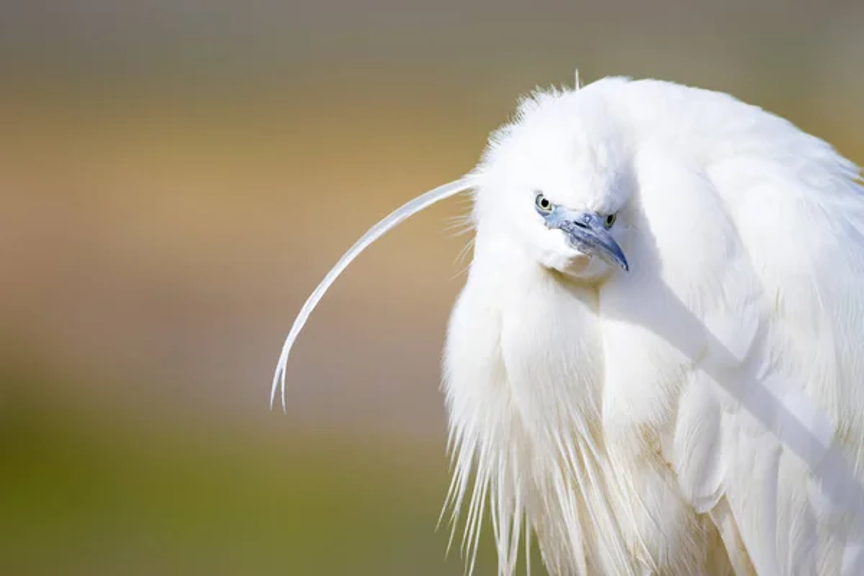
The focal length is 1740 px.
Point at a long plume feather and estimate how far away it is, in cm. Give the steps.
Pixel: (349, 258)
Edges: (271, 405), (464, 177)
Span in the image = sqrt((464 - 271)^2 + (405 - 177)^2) = 299 px
True span ≈ 12.5 cm
Depth = focal length * true span / span in the image = 1740 * 12.5 / 299 = 72.7 cm
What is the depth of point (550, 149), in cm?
64.0
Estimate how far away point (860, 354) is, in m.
0.689
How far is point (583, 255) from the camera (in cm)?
63.3
